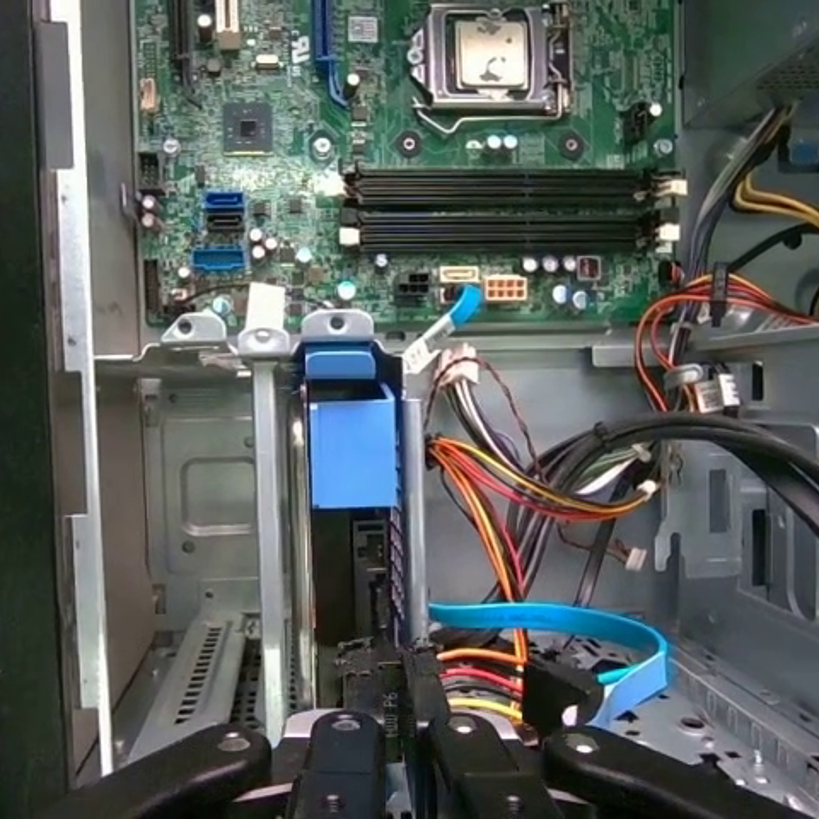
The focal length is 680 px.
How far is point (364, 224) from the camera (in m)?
0.301
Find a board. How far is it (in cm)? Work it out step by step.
Pixel: (188, 128)
Edges: (139, 164), (671, 164)
Apparent size = 671 - 139 = 532 px
Physical size: about 24.6 cm
Distance from the camera = focal length * physical size / apparent size = 680 * 24.6 / 532 = 31.4 cm
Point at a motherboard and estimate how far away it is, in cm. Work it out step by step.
Pixel: (371, 154)
Edges: (139, 164), (673, 164)
Apparent size = 673 - 139 = 534 px
Physical size: about 24.6 cm
Distance from the camera = focal length * physical size / apparent size = 680 * 24.6 / 534 = 31.3 cm
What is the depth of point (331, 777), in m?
0.096
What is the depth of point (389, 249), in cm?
30.3
